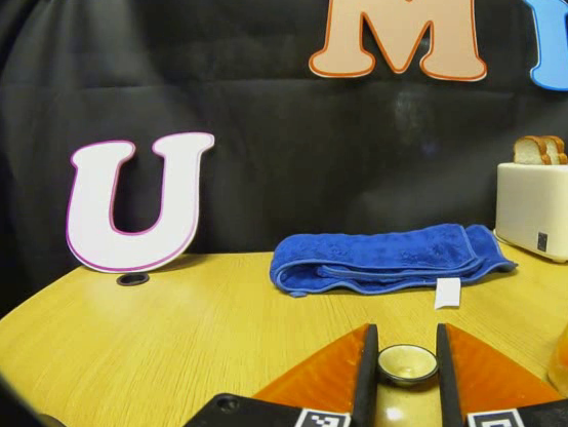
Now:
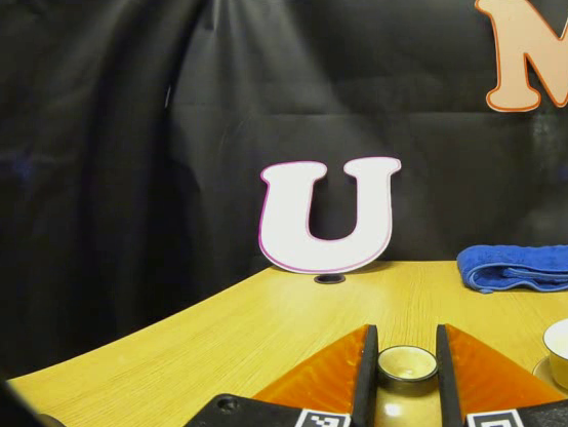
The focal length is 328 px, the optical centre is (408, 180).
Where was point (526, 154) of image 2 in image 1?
[356, 127]
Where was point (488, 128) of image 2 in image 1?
[312, 97]
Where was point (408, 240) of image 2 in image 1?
[225, 229]
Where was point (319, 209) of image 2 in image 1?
[127, 196]
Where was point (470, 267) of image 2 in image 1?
[278, 264]
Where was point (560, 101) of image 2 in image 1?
[398, 66]
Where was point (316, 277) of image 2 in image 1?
[119, 277]
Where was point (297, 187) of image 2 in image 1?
[104, 170]
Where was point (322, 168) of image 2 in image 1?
[130, 148]
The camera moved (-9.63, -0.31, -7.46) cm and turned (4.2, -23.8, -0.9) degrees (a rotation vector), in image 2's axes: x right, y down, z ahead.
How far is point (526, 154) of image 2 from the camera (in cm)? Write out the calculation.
Match in image 1: (356, 127)
Lens distortion: too large to triangulate
Depth ≈ 63.9 cm
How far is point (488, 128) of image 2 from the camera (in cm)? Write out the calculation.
Match in image 1: (312, 97)
Lens distortion: too large to triangulate
Depth ≈ 64.7 cm
